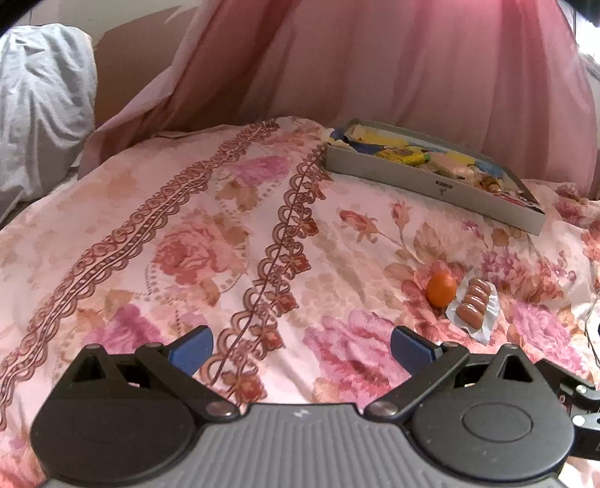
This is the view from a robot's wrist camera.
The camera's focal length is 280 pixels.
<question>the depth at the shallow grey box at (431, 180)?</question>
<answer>Its depth is about 0.331 meters.</answer>
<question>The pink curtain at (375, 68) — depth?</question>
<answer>0.532 meters from the camera.</answer>
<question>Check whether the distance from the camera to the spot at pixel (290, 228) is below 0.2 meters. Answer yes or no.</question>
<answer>no</answer>
